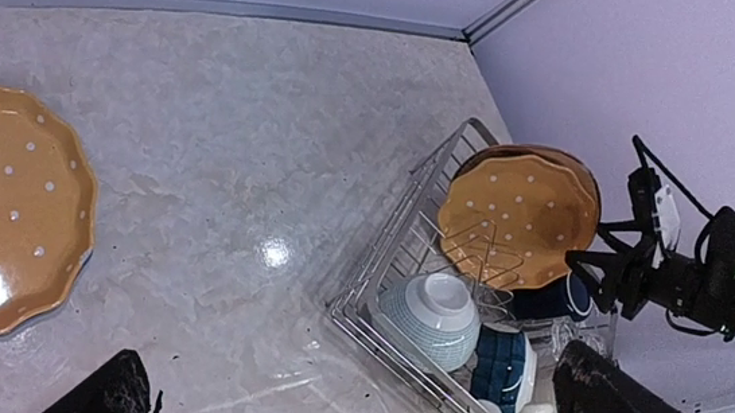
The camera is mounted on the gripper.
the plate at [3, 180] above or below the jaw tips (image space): above
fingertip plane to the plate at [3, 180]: 197 millimeters
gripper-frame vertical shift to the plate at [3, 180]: 72 millimeters down
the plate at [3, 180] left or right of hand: left
